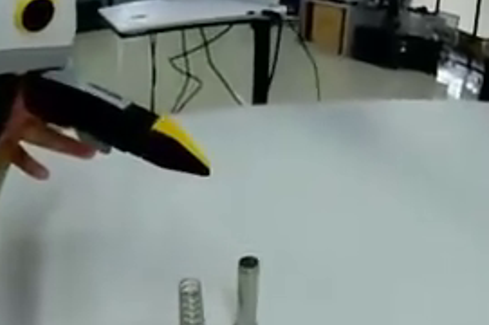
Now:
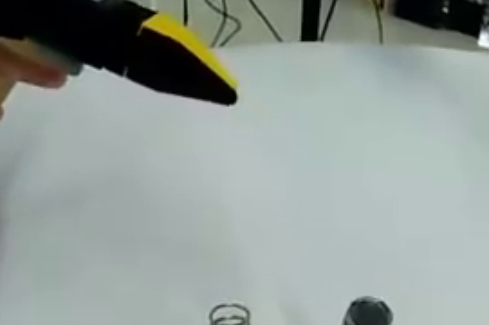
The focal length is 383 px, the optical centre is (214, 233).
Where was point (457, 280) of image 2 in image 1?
[334, 270]
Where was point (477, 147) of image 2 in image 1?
[373, 183]
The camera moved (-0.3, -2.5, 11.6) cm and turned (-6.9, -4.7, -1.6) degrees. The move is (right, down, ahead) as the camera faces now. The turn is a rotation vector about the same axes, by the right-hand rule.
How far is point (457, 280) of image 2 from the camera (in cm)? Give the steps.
Same point in image 1: (334, 270)
Lens distortion: too large to triangulate
Estimated depth ≈ 15.6 cm
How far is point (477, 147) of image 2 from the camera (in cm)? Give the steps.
Same point in image 1: (373, 183)
Lens distortion: too large to triangulate
Estimated depth ≈ 24.6 cm
